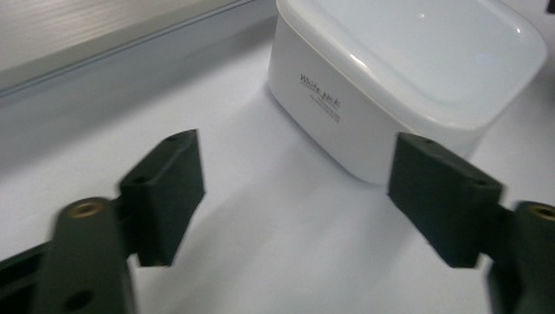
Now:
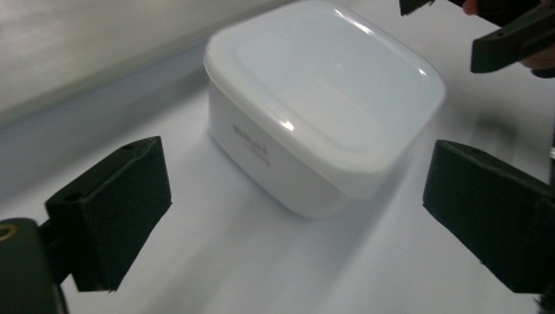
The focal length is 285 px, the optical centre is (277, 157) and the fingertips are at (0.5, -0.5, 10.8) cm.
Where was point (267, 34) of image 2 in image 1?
out of view
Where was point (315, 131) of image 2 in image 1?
[401, 79]
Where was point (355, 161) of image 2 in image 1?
[447, 114]
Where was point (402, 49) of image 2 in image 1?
[495, 4]
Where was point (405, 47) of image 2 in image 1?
[498, 3]
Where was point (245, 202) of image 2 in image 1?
[302, 163]
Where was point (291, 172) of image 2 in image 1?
[363, 126]
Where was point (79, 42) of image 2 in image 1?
out of view
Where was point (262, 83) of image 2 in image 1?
[341, 23]
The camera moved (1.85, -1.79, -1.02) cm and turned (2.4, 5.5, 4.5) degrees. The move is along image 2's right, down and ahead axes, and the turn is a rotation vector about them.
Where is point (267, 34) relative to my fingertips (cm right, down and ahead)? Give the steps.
Match in image 1: out of view, so can't triangulate
Depth by eye ≈ 16.0 cm
Right of the camera = (x - centre x) * depth / focal length = (267 - 277) * 16.0 / 285 = -0.6 cm
Down from the camera = (y - centre y) * depth / focal length = (34 - 157) * 16.0 / 285 = -6.9 cm
Offset = (right, down, depth) - fingertips = (-0.6, -6.9, 16.0) - (0.5, -0.5, 10.8) = (-1.1, -6.4, 5.2) cm
Between the fingers? no
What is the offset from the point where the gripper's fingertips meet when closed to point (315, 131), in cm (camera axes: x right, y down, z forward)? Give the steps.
Match in image 1: (401, 79)
Lens distortion: small
Corrected for the turn = (401, 79) rotated by (-2.4, -5.5, -4.5) degrees = (363, 86)
Parallax in x = 363 - 315 = 48 px
Pixels from centre = 363 - 277 = 86 px
Depth = (focal length * move right - pixels from centre * move ahead) / parallax = (285 * 1.85 - 86 * (-1.02)) / 48 = (527.25 - (-87.72)) / 48 = 614.97 / 48 = 12.8 cm
Right of the camera = (x - centre x) * depth / focal length = (315 - 277) * 12.8 / 285 = 1.7 cm
Down from the camera = (y - centre y) * depth / focal length = (131 - 157) * 12.8 / 285 = -1.2 cm
Offset = (right, down, depth) - fingertips = (1.7, -1.2, 12.8) - (0.5, -0.5, 10.8) = (1.2, -0.7, 2.0) cm
Between the fingers? no
